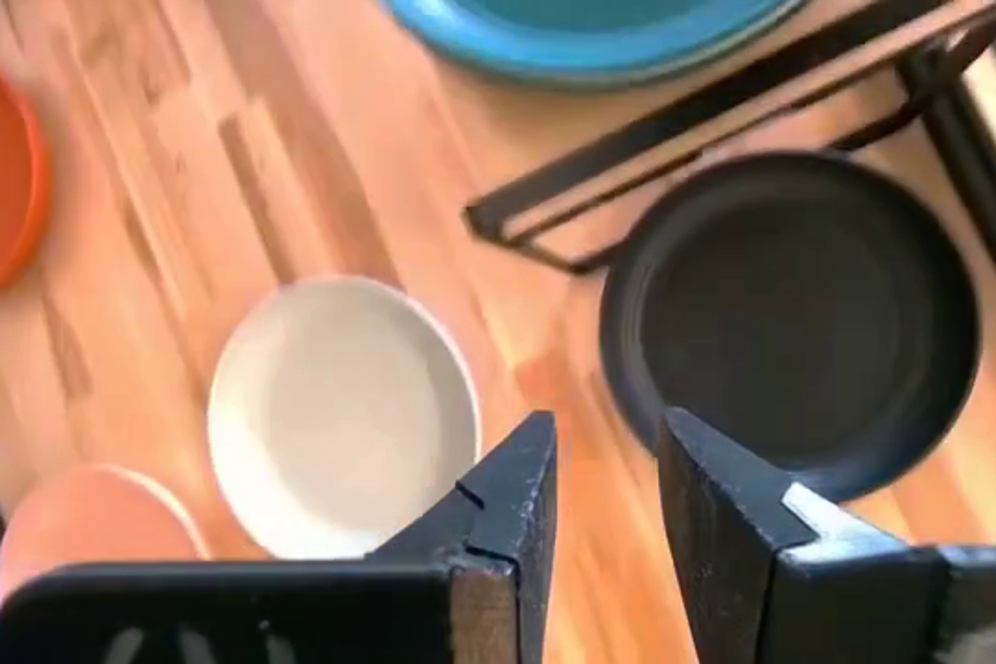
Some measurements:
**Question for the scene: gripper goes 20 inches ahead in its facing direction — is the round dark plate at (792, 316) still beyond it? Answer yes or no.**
no

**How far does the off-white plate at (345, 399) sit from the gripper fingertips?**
13.4 inches

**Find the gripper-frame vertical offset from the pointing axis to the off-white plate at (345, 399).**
down by 5.2 inches

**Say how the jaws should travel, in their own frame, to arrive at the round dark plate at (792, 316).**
right by 5.0 inches, down by 2.2 inches, forward by 9.0 inches

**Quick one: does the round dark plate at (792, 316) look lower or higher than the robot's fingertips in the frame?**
higher

